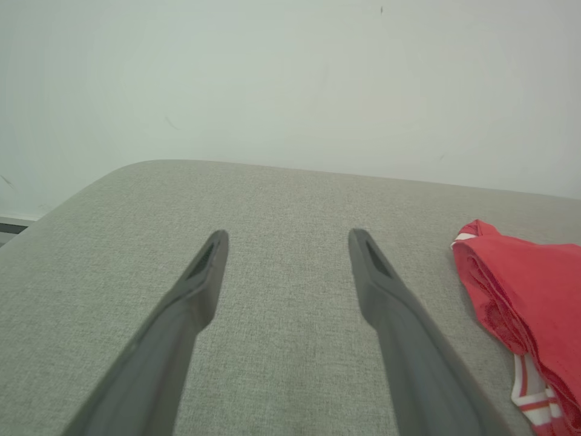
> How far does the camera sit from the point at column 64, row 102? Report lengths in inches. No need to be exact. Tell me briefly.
Close to 24 in.
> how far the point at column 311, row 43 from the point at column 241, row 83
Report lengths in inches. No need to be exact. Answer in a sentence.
They're about 6 in apart.
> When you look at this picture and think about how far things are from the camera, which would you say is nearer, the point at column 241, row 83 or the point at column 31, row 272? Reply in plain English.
The point at column 31, row 272, by the look of it.
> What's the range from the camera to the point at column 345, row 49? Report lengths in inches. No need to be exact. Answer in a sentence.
It's 21 in away.
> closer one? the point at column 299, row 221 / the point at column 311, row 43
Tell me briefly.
The point at column 299, row 221, I think.
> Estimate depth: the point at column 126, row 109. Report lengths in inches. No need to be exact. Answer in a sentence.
The camera is 24 in from the point at column 126, row 109.
